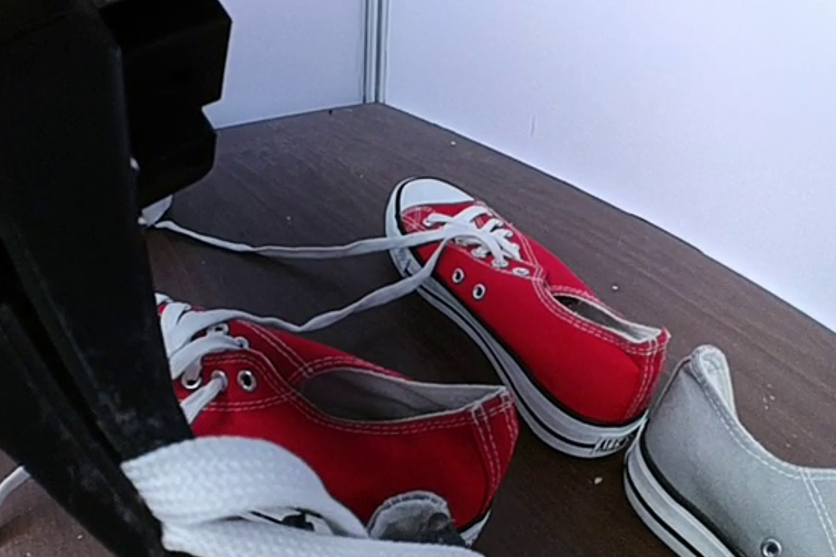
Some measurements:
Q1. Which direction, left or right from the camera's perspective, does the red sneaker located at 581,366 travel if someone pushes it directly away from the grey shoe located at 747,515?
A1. left

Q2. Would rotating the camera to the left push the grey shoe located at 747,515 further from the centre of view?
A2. yes

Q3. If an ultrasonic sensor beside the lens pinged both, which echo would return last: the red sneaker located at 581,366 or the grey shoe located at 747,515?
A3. the red sneaker

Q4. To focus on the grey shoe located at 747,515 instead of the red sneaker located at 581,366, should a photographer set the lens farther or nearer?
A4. nearer

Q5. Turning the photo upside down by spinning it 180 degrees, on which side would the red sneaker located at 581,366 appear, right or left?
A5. left

